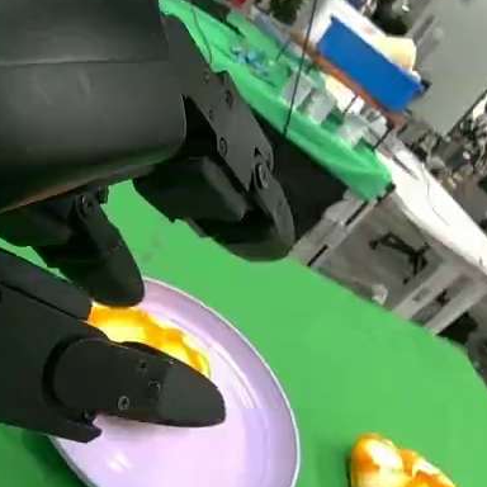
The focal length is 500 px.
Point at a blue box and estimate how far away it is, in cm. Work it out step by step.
Pixel: (367, 64)
Endpoints: (323, 34), (411, 100)
Span in pixels = √((411 − 323)² + (100 − 34)²) = 110 px
Physical span ≈ 23.4 cm
Distance from the camera = focal length × physical span / span in pixels = 500 × 23.4 / 110 = 106.4 cm
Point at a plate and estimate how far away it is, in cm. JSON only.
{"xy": [226, 485], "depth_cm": 31.1}
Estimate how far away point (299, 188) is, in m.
1.04
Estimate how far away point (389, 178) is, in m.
1.03
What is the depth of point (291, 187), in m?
1.04
